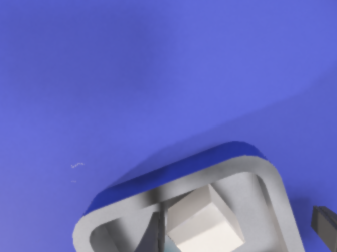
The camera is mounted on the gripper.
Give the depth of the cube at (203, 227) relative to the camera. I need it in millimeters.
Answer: 126 mm
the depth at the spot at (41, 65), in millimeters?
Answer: 145 mm
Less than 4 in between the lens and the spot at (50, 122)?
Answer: no
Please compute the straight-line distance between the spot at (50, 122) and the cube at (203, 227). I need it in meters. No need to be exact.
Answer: 0.09 m
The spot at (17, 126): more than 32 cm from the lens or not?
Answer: no
